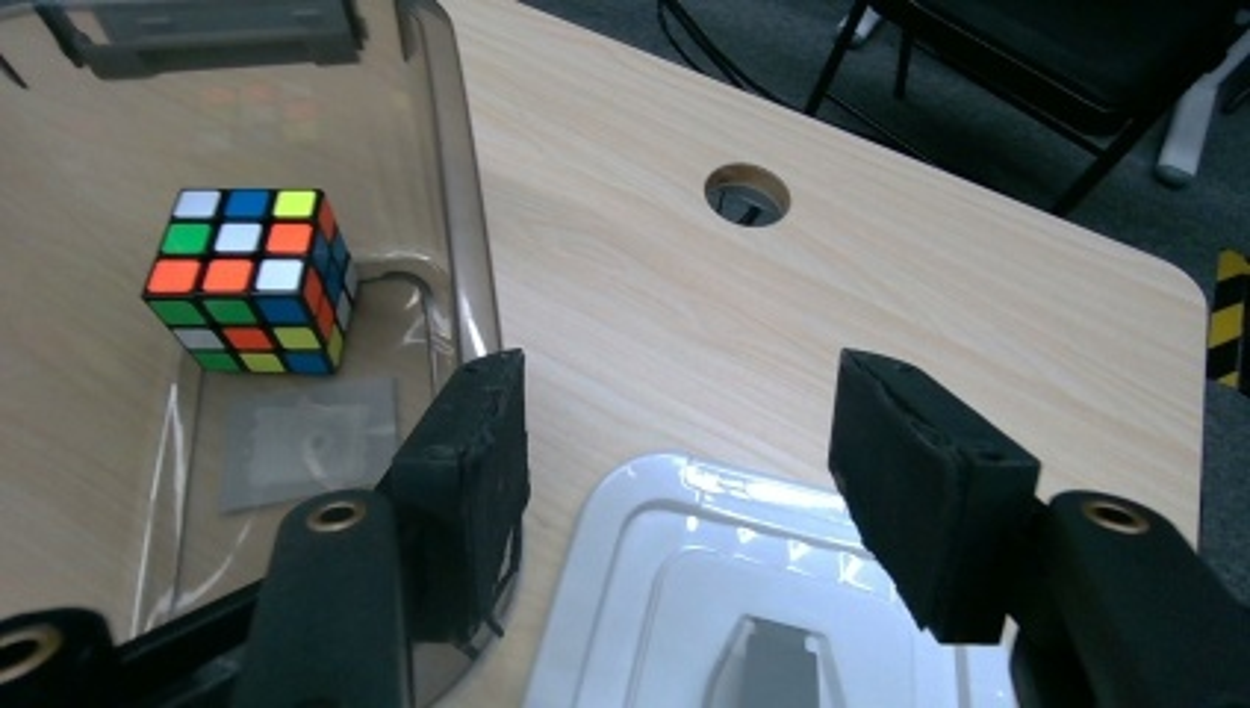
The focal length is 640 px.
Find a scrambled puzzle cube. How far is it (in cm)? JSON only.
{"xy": [249, 293], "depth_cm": 23.3}
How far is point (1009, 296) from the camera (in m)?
0.342
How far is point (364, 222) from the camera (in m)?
0.311
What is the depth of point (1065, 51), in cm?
84.5
